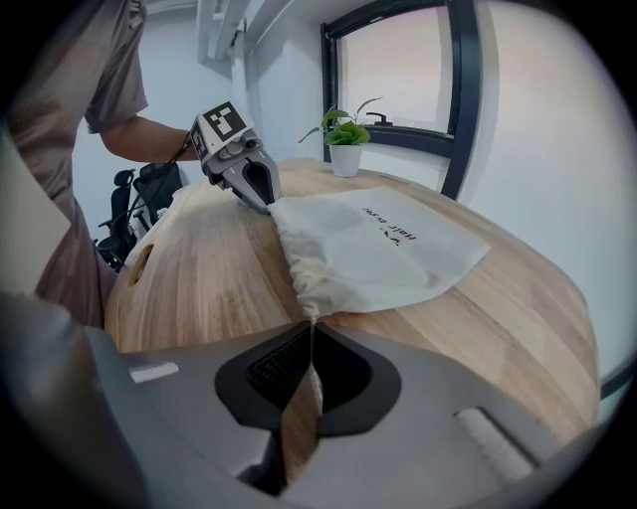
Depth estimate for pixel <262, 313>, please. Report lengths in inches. That's 4.7 inches.
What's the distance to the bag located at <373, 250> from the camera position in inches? The camera is 6.3 inches from the bag located at <373, 250>.
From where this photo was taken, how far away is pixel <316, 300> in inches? 5.0 inches, roughly.
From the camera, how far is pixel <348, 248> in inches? That's 6.3 inches.
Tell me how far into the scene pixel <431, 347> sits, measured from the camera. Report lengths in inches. Estimated at 3.4 inches.
